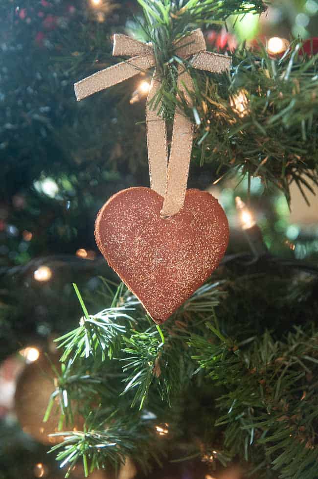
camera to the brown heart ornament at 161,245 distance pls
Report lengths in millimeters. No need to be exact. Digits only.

302

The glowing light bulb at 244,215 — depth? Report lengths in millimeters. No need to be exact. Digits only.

407

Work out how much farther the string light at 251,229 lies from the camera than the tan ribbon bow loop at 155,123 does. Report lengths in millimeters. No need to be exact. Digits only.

115

